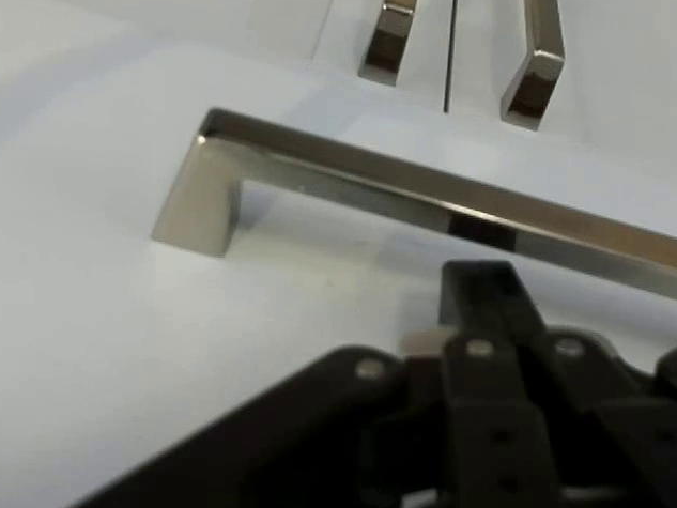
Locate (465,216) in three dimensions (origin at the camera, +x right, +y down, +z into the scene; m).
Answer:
(0.029, -0.009, 0.177)

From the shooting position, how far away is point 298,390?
115 mm

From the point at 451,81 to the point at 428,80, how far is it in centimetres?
1.2

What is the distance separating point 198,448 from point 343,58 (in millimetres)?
297

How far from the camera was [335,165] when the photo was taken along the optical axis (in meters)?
0.178

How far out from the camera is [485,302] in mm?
147

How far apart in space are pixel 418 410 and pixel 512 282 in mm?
44

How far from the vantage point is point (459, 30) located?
404mm

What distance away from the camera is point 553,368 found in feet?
0.404

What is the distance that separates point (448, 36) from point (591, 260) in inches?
9.60

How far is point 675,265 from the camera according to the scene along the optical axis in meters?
0.177

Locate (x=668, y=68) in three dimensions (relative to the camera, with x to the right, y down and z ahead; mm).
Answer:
(189, -106, 449)

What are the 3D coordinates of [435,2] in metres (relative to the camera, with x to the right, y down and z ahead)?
(0.053, -0.136, 0.421)

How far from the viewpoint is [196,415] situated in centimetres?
16.8

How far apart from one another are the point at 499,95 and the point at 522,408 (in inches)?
11.07

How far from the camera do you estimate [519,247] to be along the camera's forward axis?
0.592 feet

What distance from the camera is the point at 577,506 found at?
0.095m

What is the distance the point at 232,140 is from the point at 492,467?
10.7 cm
